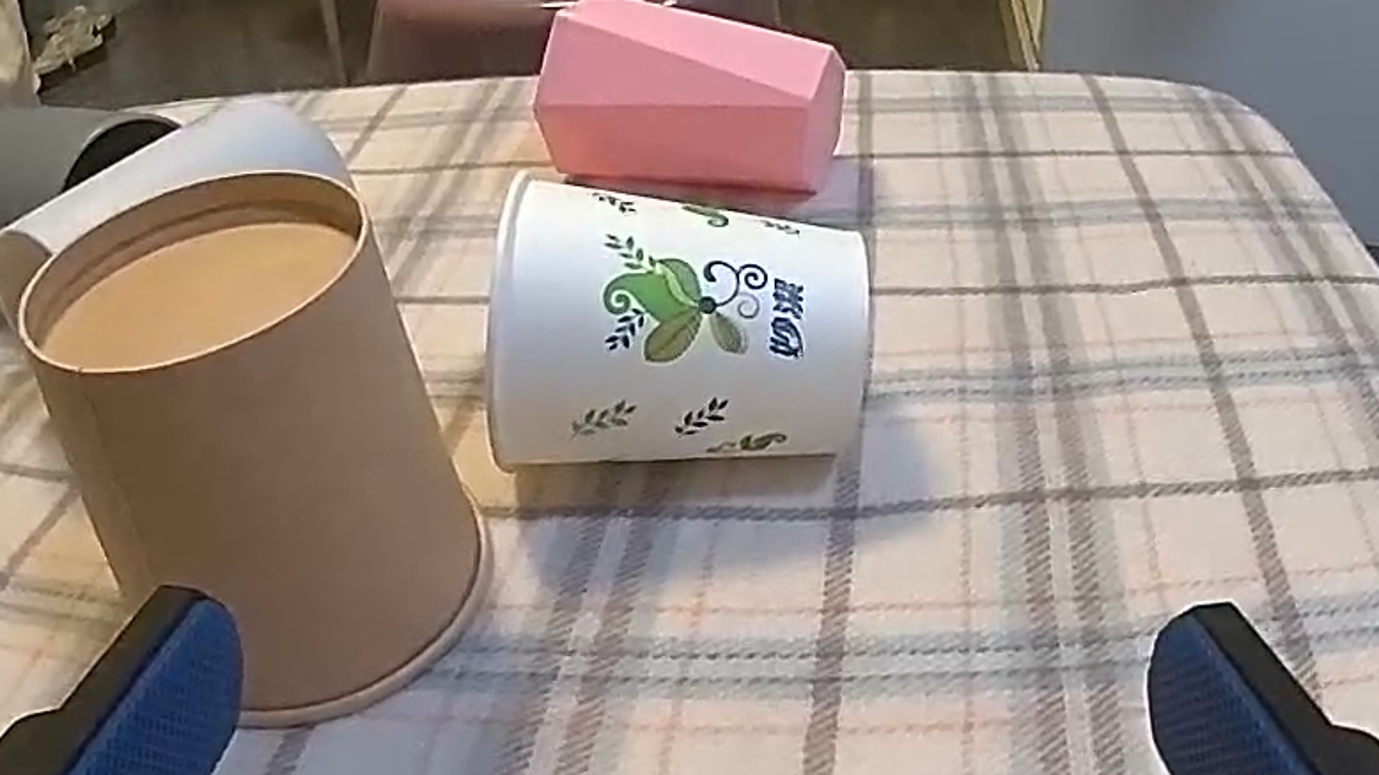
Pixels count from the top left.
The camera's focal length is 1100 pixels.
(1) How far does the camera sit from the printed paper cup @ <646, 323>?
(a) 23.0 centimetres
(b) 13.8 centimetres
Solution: a
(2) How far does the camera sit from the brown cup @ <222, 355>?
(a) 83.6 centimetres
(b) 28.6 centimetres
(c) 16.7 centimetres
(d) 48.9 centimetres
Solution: c
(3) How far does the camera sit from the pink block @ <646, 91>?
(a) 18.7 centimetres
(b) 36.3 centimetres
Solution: b
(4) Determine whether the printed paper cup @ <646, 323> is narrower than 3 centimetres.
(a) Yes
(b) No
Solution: b
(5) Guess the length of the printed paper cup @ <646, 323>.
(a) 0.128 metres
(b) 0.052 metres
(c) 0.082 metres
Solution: c
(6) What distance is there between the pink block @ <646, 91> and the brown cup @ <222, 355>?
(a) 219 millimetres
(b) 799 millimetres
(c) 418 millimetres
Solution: a
